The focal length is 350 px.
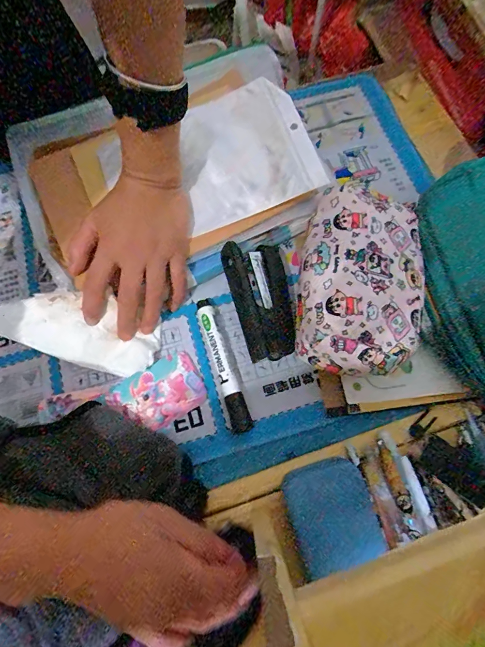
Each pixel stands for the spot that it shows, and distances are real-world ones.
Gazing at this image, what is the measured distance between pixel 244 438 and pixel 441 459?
0.576ft

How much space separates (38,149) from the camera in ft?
1.299

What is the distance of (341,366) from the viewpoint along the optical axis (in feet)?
0.938

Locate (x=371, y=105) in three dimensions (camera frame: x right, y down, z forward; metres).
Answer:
(0.162, -0.276, 0.440)

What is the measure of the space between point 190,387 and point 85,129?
0.306 metres

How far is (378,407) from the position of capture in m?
0.317

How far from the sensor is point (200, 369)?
1.098 feet

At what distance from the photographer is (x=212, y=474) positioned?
0.309 meters

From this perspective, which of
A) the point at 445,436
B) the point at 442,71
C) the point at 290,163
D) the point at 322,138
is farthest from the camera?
the point at 442,71

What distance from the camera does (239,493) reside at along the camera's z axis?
0.307 m

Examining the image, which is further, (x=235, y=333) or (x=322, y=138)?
(x=322, y=138)

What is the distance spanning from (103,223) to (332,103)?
330 mm

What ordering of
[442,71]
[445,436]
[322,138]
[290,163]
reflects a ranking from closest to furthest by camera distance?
[445,436], [290,163], [322,138], [442,71]

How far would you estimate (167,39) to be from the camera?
245mm

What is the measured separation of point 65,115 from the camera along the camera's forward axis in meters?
0.384

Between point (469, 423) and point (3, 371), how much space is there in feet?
1.442

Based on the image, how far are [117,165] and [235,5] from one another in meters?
0.612

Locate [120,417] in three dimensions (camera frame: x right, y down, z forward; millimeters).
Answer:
(-111, 85, 315)

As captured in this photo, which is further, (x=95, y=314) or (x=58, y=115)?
(x=58, y=115)

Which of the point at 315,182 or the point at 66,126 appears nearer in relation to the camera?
the point at 315,182

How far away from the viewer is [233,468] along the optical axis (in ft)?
1.027

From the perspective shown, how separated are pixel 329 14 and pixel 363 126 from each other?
0.431 m

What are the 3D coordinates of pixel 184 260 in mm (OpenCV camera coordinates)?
(-57, -61, 339)
